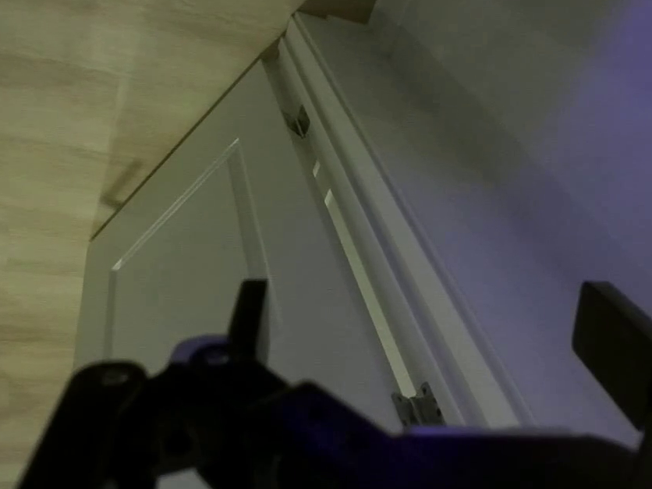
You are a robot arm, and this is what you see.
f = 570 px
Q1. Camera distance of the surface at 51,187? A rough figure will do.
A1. 155cm

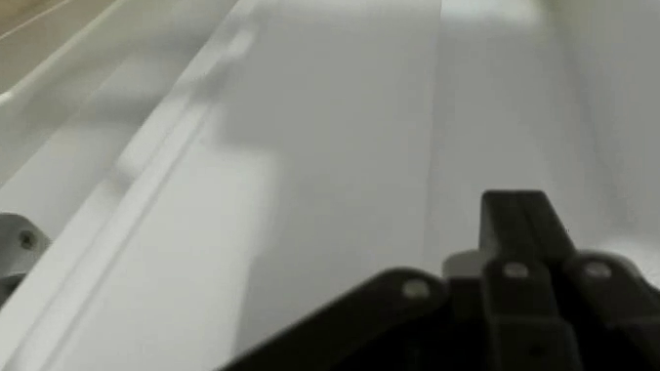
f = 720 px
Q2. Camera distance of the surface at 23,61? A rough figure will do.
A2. 73cm

